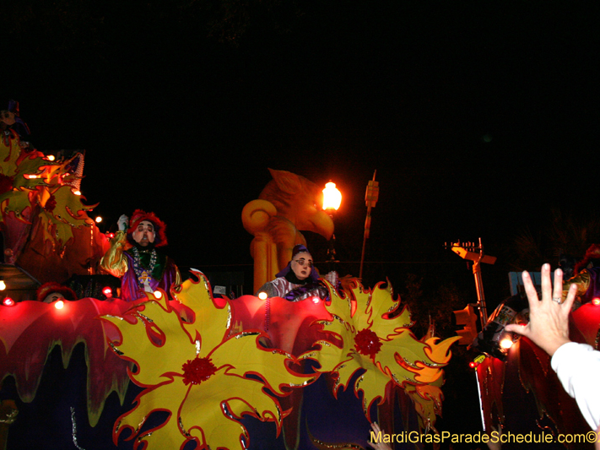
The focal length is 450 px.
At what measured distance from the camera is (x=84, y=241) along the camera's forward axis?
16.8 ft

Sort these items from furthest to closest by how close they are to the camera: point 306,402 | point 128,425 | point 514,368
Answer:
1. point 514,368
2. point 306,402
3. point 128,425

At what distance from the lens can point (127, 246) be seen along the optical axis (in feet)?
13.5

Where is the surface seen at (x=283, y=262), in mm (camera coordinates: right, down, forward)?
(-250, 597, 7001)

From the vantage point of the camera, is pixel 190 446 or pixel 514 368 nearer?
pixel 190 446

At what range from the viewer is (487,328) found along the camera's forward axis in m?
4.17

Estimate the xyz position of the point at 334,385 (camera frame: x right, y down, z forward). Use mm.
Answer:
(247, 1144, 3181)

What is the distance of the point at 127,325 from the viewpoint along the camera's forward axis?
269 centimetres

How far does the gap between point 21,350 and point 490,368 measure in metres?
4.06

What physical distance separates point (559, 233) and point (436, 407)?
205 inches

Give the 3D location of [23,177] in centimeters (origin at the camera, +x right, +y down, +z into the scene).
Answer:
(-246, -42, 397)

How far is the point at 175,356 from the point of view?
2766 mm

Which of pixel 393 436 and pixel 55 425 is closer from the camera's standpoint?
pixel 55 425

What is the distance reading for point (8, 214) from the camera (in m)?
4.02

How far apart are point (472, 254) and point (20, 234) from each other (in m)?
8.61

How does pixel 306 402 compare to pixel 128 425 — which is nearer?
pixel 128 425

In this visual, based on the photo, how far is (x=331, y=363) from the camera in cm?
312

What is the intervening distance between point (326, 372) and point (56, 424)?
1.80 m

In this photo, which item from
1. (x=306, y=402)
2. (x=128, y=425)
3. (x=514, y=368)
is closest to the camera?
(x=128, y=425)

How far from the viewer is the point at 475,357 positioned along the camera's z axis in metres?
4.60

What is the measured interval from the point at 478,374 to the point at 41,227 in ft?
15.4

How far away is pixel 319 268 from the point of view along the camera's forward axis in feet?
39.8

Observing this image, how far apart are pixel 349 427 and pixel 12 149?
12.3 feet
